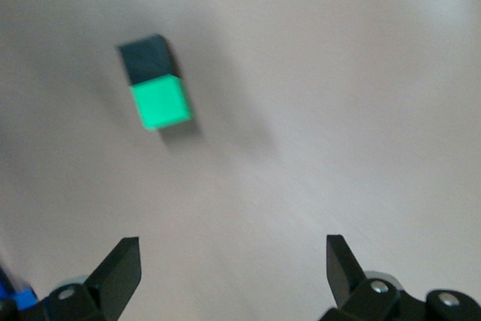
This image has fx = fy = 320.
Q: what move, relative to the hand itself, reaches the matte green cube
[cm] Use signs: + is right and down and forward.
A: -6.1, -7.0, 8.9
